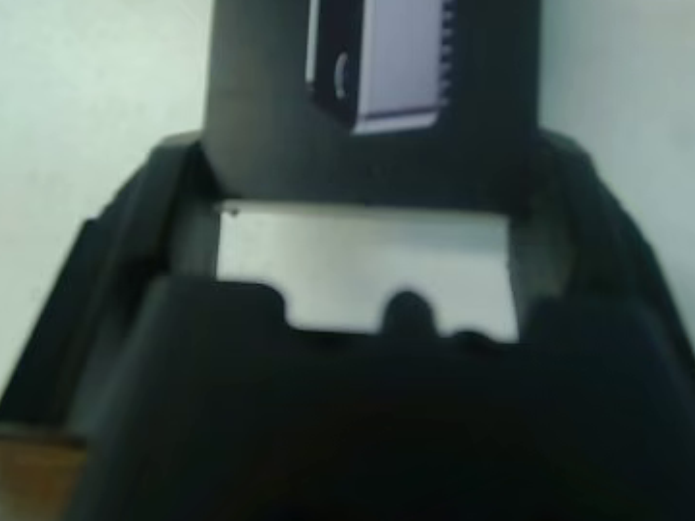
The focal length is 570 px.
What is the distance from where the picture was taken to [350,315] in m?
0.153

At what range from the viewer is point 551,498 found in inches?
1.82

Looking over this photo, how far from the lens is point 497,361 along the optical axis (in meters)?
0.054

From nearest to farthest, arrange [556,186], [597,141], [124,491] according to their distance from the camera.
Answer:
[124,491] < [556,186] < [597,141]

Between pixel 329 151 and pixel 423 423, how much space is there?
0.182ft

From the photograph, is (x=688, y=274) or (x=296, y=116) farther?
(x=688, y=274)

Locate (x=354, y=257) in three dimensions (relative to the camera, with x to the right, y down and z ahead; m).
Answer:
(0.002, -0.001, 0.150)

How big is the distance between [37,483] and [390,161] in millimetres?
64

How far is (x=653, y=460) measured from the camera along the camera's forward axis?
0.049 meters

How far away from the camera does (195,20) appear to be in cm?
14.2

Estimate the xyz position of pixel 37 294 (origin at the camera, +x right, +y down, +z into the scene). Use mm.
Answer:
(-80, 8, 153)

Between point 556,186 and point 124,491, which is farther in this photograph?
point 556,186

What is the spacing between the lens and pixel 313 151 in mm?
95

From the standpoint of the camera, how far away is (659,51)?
0.450 feet

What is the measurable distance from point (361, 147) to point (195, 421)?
5.7 centimetres

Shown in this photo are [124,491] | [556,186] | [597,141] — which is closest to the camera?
[124,491]

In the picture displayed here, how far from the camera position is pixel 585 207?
0.082m

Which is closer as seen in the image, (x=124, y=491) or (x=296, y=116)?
(x=124, y=491)

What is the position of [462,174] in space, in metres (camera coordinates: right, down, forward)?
(0.019, -0.014, 0.092)

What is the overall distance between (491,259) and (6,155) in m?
0.129

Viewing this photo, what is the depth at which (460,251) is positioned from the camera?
0.148 m

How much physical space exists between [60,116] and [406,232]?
95mm
